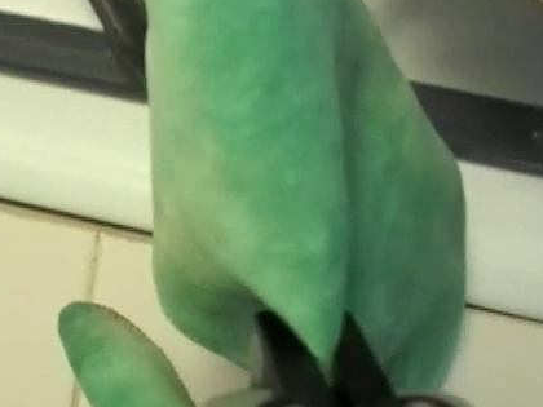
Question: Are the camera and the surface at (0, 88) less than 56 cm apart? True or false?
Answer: True

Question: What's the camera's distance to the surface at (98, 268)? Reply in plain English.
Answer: The distance from the camera to the surface at (98, 268) comes out to 32.4 cm.

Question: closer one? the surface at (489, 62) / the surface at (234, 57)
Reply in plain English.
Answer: Of the surface at (489, 62) and the surface at (234, 57), the one in front from the camera's view is the surface at (234, 57).

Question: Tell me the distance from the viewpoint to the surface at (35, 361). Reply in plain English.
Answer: The surface at (35, 361) lies at roughly 33.3 cm from the camera.

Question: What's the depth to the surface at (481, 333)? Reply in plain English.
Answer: From the viewpoint of this photo, the surface at (481, 333) is 31.7 cm away.

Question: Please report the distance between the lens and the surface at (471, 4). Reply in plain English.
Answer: The range from the camera to the surface at (471, 4) is 30.8 cm.

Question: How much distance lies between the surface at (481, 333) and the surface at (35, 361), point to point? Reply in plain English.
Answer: As the crow flies, the surface at (481, 333) to the surface at (35, 361) is 15.4 cm.

